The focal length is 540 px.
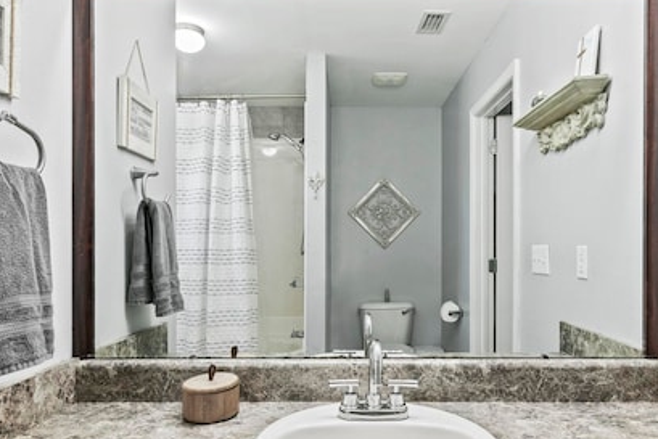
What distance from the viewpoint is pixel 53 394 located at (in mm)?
1259

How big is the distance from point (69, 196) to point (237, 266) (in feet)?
1.45

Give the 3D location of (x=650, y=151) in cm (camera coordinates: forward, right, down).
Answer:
(129, 79, -17)

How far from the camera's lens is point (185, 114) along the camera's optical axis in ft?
4.71

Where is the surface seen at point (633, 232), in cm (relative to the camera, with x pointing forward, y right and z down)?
(132, 77, 3)

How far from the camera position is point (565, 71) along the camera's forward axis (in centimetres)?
141

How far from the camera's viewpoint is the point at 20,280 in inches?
38.1

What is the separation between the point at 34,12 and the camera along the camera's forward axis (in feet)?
4.17

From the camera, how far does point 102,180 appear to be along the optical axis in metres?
1.43

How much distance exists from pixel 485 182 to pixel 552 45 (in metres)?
0.39

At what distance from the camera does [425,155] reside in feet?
4.64

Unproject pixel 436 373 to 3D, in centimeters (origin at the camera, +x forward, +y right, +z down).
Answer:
(129, 27, 38)

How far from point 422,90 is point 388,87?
0.30 feet

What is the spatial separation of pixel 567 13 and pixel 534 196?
0.47 m

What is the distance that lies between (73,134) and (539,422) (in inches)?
51.3

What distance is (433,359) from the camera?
132 centimetres

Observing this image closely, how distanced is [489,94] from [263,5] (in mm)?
628

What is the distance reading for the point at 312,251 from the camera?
55.3 inches
